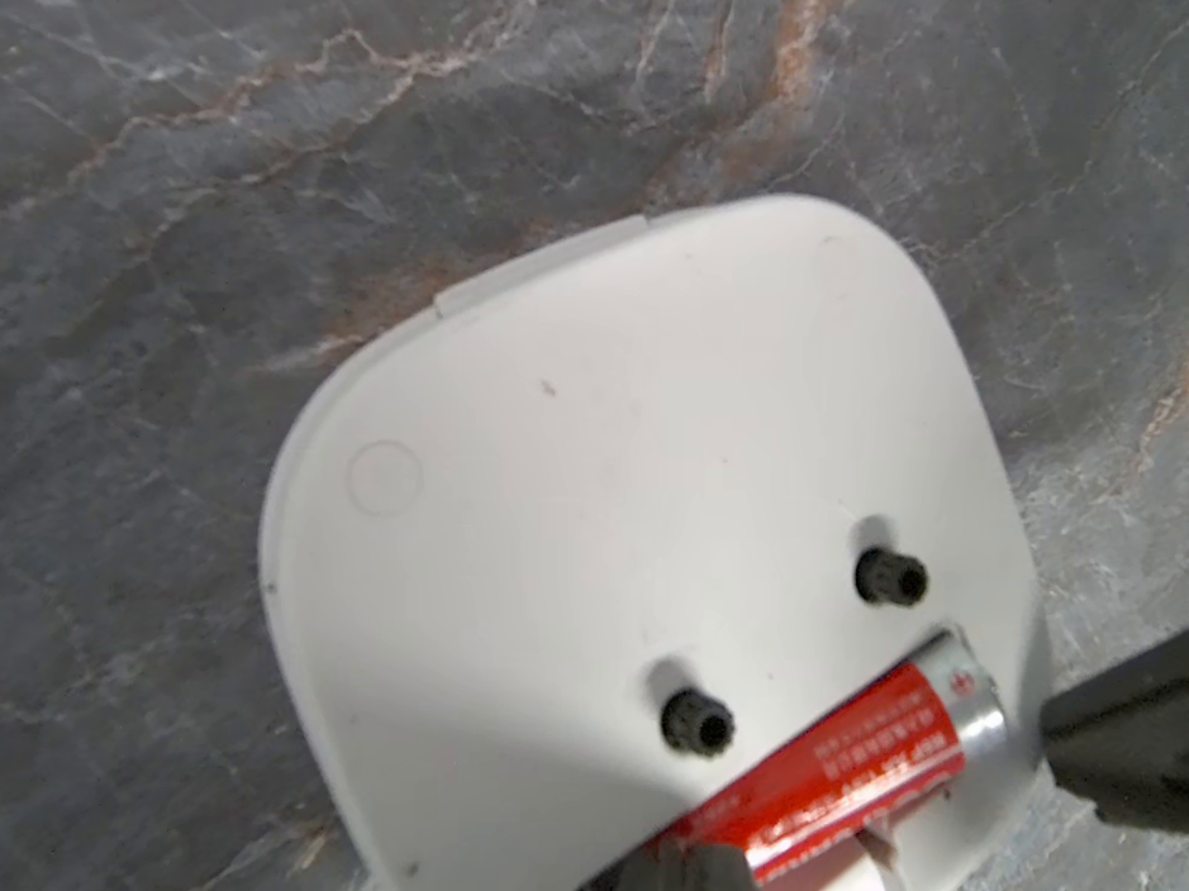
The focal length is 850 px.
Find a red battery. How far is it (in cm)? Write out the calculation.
Position in the image: (902, 741)
Opposite edges: (807, 730), (870, 820)
Span in pixels = sqrt((870 - 807)^2 + (820 - 730)^2) = 110 px
Actual span: about 1.3 cm
Depth = focal length * actual span / span in pixels = 850 * 1.3 / 110 = 10.0 cm
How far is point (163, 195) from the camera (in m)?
0.111
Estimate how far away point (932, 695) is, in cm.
10.7
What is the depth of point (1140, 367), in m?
0.179
